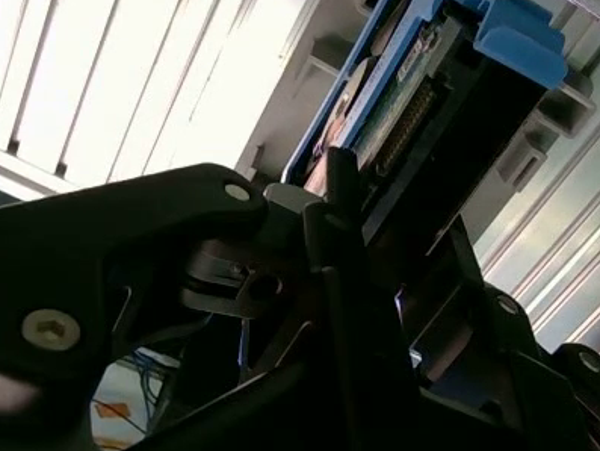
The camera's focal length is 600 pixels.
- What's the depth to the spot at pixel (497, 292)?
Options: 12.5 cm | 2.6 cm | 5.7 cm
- 12.5 cm
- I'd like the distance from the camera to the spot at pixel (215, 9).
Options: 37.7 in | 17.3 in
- 17.3 in
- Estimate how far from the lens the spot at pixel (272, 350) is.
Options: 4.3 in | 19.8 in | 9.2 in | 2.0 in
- 4.3 in
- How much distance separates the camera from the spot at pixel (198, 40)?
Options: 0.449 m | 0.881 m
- 0.449 m
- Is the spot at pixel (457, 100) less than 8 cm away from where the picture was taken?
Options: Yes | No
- No
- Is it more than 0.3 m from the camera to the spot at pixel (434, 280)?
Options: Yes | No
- No
